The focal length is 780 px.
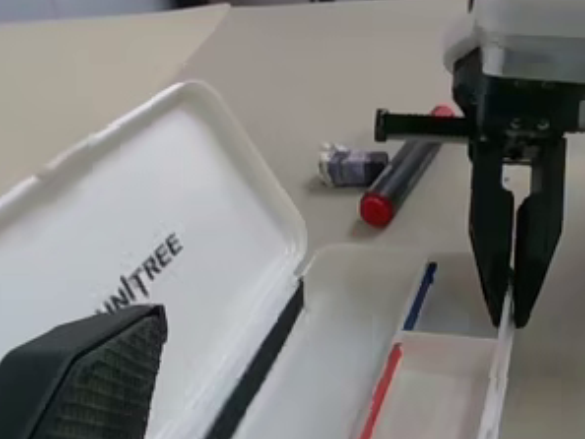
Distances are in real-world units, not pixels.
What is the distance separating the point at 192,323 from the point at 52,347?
0.211 metres

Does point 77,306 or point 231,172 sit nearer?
point 77,306

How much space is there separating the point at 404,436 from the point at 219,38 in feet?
1.905

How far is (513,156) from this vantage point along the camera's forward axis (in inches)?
12.03

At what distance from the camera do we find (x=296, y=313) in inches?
13.87

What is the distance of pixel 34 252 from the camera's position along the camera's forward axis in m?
0.242

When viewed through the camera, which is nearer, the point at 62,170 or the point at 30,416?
the point at 30,416

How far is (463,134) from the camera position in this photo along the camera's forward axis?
1.037 feet

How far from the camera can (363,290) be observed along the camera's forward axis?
366 millimetres

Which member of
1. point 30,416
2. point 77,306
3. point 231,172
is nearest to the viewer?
point 30,416

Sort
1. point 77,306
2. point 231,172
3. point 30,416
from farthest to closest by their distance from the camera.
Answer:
point 231,172, point 77,306, point 30,416

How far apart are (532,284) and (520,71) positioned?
83 millimetres

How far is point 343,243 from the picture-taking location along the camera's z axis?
0.405 metres

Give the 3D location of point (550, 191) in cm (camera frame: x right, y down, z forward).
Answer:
(10.1, -1.1, 29.8)

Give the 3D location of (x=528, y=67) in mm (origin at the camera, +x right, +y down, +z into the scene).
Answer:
(82, -52, 269)

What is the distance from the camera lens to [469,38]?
0.293 metres

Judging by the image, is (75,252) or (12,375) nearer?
(12,375)

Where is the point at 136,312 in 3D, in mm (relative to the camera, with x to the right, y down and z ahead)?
(-19, 12, 100)

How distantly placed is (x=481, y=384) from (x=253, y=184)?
13.2cm

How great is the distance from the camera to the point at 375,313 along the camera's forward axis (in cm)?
35.1

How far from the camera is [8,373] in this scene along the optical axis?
3.01 inches

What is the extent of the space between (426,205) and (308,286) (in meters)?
0.095

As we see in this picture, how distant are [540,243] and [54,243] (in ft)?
0.576
